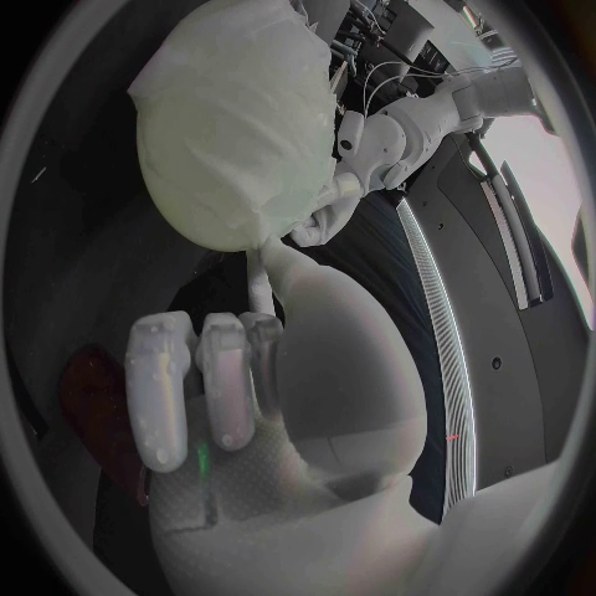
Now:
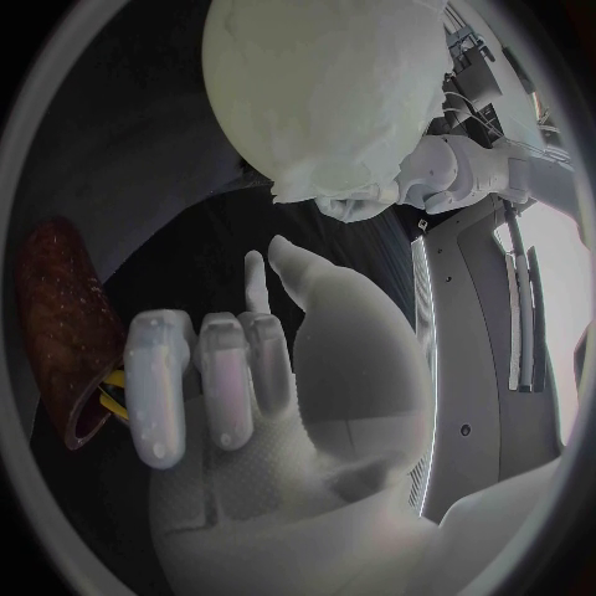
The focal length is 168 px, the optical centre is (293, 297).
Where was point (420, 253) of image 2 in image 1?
[407, 215]
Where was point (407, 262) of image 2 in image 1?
[398, 229]
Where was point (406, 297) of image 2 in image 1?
[406, 263]
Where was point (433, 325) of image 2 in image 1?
[439, 278]
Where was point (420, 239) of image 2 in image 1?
[403, 200]
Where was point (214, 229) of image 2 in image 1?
[209, 285]
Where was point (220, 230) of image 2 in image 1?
[215, 284]
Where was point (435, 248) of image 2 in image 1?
[419, 203]
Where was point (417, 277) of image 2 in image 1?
[411, 239]
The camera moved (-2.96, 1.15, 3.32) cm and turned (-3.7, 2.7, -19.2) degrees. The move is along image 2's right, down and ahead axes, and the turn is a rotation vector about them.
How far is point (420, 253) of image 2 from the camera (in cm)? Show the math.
In image 1: (407, 215)
Lens distortion: too large to triangulate
Depth ≈ 194.6 cm
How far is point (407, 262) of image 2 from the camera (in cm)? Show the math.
In image 1: (398, 229)
Lens distortion: too large to triangulate
Depth ≈ 179.2 cm
